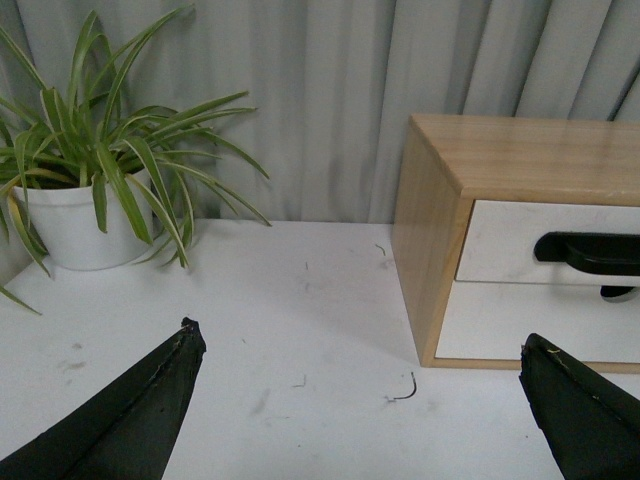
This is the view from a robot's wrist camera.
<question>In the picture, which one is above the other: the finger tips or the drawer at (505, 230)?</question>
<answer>The drawer at (505, 230)</answer>
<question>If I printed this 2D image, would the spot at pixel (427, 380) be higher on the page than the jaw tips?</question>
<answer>No</answer>
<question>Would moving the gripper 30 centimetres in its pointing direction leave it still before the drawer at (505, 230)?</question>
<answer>No</answer>
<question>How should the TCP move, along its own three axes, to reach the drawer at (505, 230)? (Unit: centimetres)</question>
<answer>right 14.8, down 8.7 and forward 21.9</answer>
